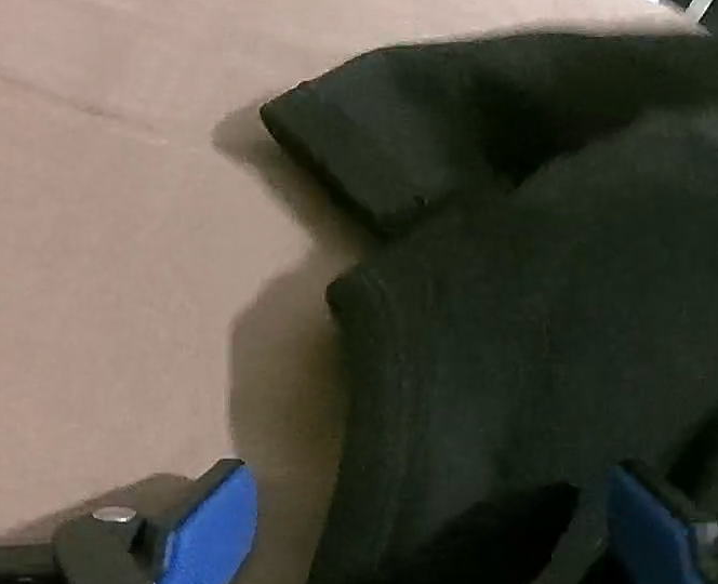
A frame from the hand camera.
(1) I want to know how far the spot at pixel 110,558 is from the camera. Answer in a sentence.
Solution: The range from the camera to the spot at pixel 110,558 is 9.0 centimetres.
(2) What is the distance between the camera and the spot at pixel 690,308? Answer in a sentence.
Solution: The camera is separated from the spot at pixel 690,308 by 17.5 centimetres.
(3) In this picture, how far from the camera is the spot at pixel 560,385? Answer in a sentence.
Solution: From where the picture was taken, the spot at pixel 560,385 is about 16.7 centimetres away.
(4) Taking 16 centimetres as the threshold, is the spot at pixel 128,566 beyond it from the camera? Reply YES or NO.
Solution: NO
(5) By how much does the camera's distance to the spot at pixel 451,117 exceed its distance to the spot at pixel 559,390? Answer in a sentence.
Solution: Seen from the camera, the spot at pixel 451,117 lies further off than the spot at pixel 559,390 by about 6.6 centimetres.
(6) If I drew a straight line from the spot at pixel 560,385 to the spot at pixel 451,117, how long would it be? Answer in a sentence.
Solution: A string stretched from the spot at pixel 560,385 to the spot at pixel 451,117 would measure 9.8 centimetres.
